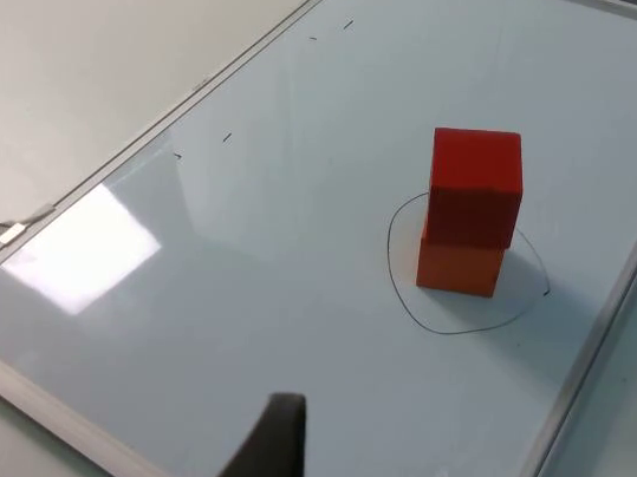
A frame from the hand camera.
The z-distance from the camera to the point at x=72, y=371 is 17.7 inches.
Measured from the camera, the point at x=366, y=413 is 16.4 inches away.
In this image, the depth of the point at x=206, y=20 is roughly 28.2 inches.
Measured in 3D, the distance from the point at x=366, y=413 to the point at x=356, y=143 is 9.3 inches.
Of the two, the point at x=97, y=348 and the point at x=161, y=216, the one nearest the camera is the point at x=97, y=348.
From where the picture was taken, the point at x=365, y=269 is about 19.1 inches away.
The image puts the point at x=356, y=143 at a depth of 22.5 inches.
